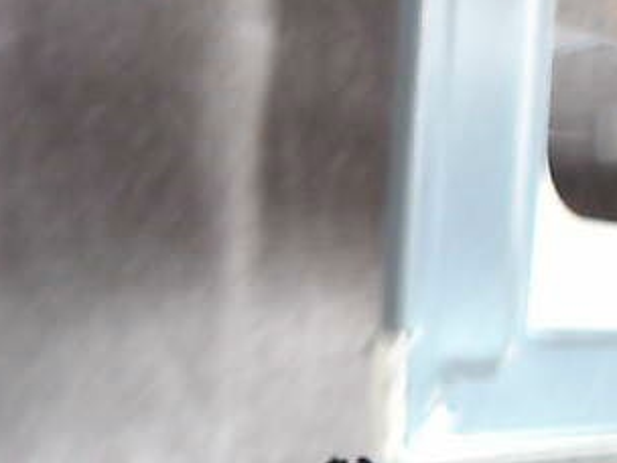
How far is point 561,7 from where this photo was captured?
0.237 m

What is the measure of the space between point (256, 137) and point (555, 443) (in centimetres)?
8.3

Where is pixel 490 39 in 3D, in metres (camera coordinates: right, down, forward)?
(0.029, -0.030, 0.147)

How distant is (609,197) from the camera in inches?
9.72

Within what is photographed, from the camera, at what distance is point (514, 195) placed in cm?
15.1

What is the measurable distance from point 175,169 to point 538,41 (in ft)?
0.232

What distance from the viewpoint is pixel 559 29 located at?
237mm

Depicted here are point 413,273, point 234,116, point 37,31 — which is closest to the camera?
point 413,273

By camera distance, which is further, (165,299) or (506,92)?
(165,299)

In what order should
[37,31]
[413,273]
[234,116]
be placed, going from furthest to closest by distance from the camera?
1. [234,116]
2. [37,31]
3. [413,273]

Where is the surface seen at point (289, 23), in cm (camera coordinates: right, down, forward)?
(-0.4, -4.2, 19.2)

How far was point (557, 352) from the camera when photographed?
15.8 centimetres

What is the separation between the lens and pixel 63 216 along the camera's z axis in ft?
0.546

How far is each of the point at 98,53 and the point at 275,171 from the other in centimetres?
4.2

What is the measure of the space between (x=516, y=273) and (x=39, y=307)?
8.3cm

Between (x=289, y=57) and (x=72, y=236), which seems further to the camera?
(x=289, y=57)

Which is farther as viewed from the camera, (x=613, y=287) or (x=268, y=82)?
(x=268, y=82)

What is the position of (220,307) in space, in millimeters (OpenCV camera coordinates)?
(-18, 15, 185)

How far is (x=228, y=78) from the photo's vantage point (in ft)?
0.604

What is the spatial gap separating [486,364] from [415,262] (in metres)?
0.023

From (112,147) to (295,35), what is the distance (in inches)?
1.82

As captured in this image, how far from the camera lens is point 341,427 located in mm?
203

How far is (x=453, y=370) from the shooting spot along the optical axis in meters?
0.142
